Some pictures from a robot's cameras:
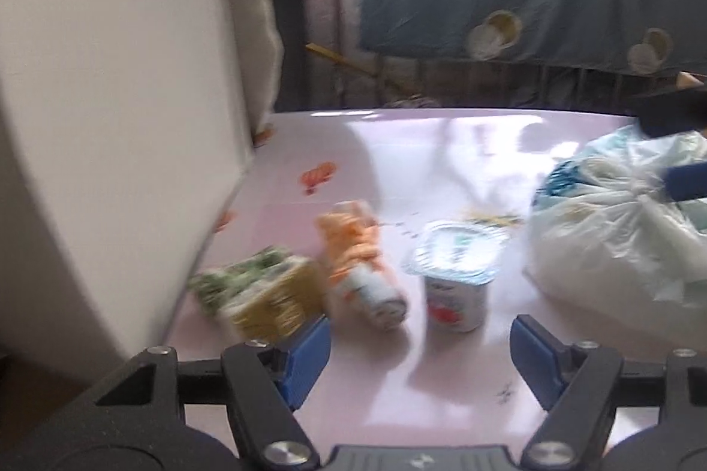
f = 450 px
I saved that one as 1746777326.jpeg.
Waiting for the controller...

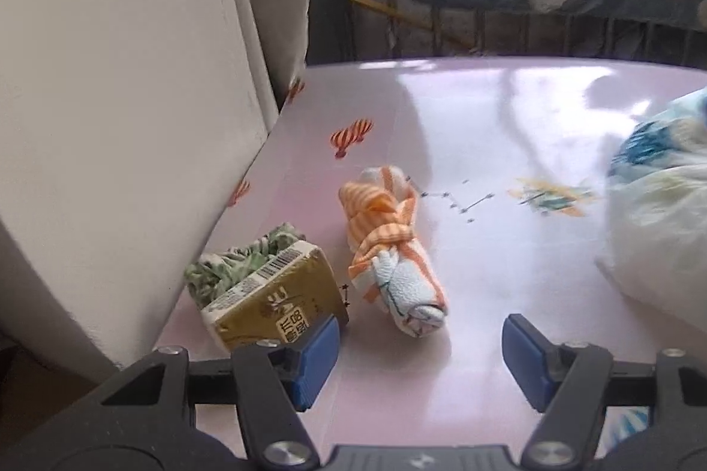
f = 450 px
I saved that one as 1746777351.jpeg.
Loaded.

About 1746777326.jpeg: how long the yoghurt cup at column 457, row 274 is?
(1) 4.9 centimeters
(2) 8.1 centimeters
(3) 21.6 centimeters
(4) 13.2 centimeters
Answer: (2) 8.1 centimeters
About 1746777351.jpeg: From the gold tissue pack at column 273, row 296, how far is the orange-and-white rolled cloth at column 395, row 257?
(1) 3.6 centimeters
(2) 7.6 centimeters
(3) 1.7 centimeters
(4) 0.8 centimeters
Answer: (2) 7.6 centimeters
